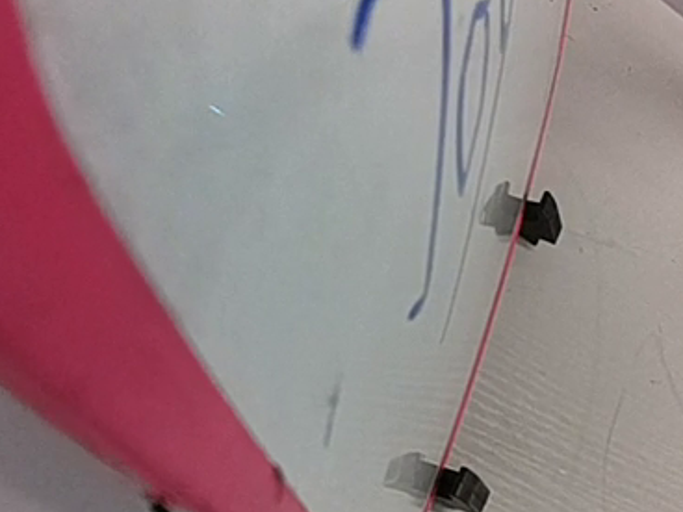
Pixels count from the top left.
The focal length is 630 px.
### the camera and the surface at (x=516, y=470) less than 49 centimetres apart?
Yep

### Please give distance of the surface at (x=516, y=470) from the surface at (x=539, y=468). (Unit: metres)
0.013 metres

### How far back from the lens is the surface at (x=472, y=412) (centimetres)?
29.1 centimetres

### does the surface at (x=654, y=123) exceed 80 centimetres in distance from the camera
Nope

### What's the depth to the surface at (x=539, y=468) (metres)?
0.289 metres

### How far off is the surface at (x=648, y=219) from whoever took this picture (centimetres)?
39.0 centimetres

